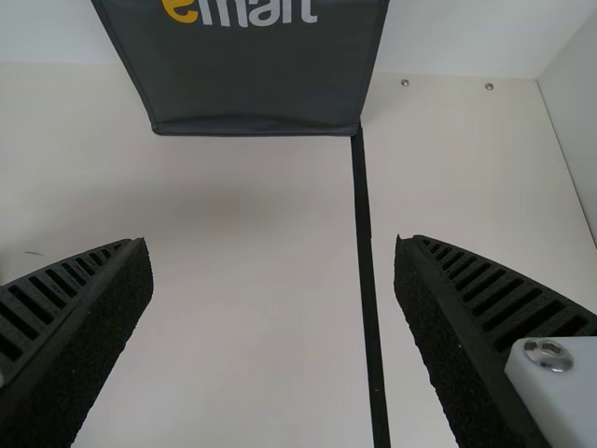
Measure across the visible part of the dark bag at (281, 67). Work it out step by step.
Actual size ≈ 28.9 cm
Edge pixels: (126, 67), (372, 67)
Size in the image = 372 − 126 = 246 px
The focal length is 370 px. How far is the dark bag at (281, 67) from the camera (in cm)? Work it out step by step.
Distance = focal length × actual size / size in the image = 370 × 28.9 / 246 = 43.5 cm
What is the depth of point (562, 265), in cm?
46.6
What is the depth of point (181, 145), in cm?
51.9
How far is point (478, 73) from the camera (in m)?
0.597
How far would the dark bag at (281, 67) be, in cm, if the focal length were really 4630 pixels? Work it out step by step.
Distance = focal length × actual size / size in the image = 4630 × 28.9 / 246 = 543.9 cm
